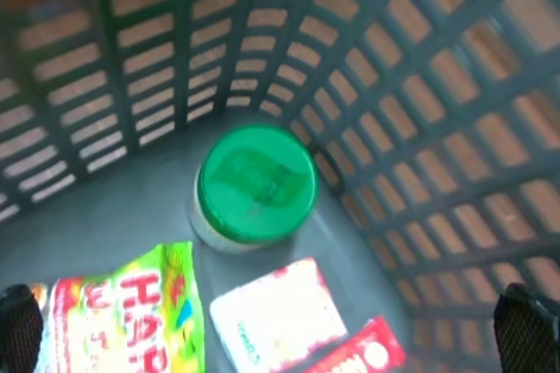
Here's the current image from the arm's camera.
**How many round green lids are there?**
Just one

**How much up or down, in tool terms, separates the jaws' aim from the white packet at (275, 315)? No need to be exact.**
15 cm down

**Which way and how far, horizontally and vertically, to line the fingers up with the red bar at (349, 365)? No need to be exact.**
5 cm right and 19 cm down

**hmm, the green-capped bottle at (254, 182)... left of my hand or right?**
left

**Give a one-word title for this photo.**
Basket

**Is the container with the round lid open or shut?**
It is shut, with its lid on.

